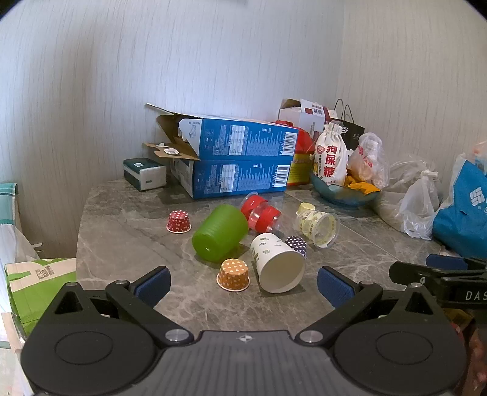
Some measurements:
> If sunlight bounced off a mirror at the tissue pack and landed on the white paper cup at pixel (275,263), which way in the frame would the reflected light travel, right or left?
right
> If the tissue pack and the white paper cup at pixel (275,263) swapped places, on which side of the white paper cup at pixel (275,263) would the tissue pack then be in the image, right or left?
right
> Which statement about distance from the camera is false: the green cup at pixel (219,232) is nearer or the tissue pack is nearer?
the tissue pack is nearer
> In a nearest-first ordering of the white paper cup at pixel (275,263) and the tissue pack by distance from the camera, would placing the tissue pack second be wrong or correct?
correct
